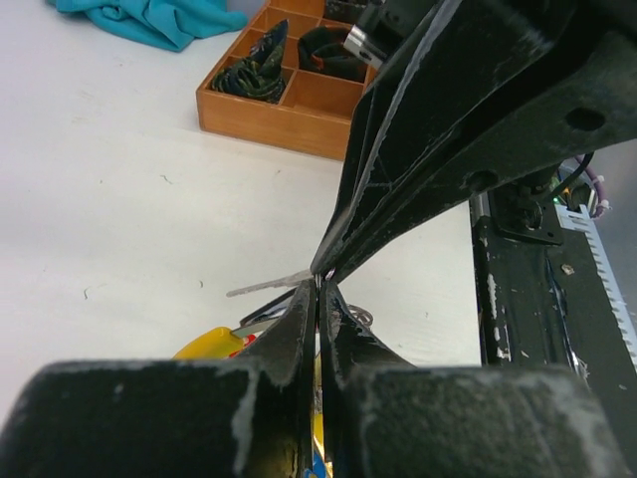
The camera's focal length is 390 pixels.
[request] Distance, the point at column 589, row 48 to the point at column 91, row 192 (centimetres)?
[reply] Just about 38.6cm.
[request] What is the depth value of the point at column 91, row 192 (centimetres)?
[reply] Close to 35.4cm.
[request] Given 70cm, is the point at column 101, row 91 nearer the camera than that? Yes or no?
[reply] yes
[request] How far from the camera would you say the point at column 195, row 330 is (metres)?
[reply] Somewhere near 0.284m.
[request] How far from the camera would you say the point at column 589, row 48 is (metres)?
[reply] Depth: 0.074m.
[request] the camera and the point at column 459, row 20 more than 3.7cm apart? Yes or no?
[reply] yes
